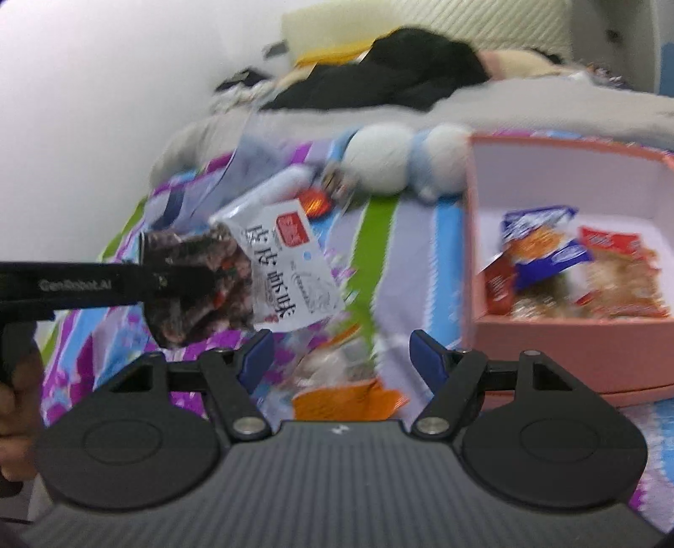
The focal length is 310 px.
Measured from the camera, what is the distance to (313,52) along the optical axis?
5.198 feet

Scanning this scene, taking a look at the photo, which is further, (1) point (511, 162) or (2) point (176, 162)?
(2) point (176, 162)

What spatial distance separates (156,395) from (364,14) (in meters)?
2.009

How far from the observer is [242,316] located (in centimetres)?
21.1

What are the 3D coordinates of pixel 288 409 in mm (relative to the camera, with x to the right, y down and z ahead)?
(-47, 130, 251)

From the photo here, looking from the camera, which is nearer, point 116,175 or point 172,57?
point 116,175

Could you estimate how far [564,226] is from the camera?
0.948ft

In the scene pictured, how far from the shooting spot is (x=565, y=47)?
1.180m

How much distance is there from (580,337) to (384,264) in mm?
262

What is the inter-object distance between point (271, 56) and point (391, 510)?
230.2cm

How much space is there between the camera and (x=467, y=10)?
1.241 m

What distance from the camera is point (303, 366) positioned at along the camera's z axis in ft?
0.926

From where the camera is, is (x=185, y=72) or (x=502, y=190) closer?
(x=502, y=190)

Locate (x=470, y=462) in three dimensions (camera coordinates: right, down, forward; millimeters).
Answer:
(23, 35, 43)

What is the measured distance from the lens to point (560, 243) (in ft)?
0.860

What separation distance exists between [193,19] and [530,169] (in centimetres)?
207.0

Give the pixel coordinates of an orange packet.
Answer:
(350, 398)

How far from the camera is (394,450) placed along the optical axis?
0.049 m
